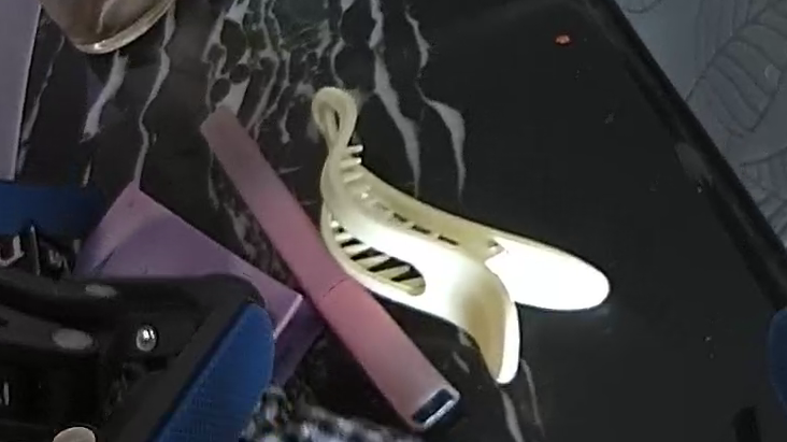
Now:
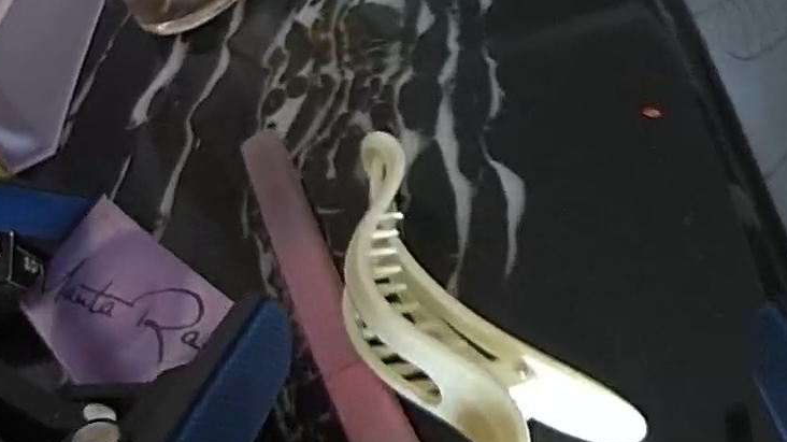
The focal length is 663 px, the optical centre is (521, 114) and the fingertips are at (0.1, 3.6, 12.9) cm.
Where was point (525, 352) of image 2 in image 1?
[491, 233]
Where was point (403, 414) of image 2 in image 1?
[392, 318]
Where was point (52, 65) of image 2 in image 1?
out of view
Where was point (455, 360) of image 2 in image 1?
[437, 247]
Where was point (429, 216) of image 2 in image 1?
[381, 159]
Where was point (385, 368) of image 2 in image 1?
[372, 276]
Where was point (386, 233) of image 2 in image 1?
[351, 162]
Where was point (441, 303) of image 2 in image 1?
[412, 207]
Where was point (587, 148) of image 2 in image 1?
[512, 77]
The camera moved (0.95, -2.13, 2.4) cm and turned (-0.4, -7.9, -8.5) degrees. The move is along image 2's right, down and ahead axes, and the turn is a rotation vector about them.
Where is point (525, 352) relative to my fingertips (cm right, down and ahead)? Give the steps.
Same point in image 1: (491, 233)
Lens distortion: small
Without the rotation = (491, 233) rotated by (0.4, 7.9, 8.5) degrees = (565, 229)
Parallax in y = 229 − 352 = -123 px
Pixels from centre = 229 − 114 = 115 px
Depth = (focal length × move down − pixels from centre × move ahead) ÷ parallax = (663 × (-2.13) − 115 × 2.4) ÷ (-123) = (-1412.19 − 276) ÷ (-123) = -1688.19 ÷ (-123) = 13.7 cm
Right of the camera ≈ 0.1 cm
Down from the camera ≈ 5.1 cm
Offset = (right, down, depth) − fingertips = (0.1, 5.1, 13.7) − (0.1, 3.6, 12.9) = (0.0, 1.5, 0.8) cm
Between the fingers? maybe
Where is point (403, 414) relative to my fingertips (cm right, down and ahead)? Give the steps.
Same point in image 1: (392, 318)
Lens distortion: too large to triangulate
Depth ≈ 13.3 cm
Right of the camera ≈ -2.6 cm
Down from the camera ≈ 6.6 cm
Offset = (right, down, depth) − fingertips = (-2.6, 6.6, 13.3) − (0.1, 3.6, 12.9) = (-2.7, 3.0, 0.4) cm
Between the fingers? no
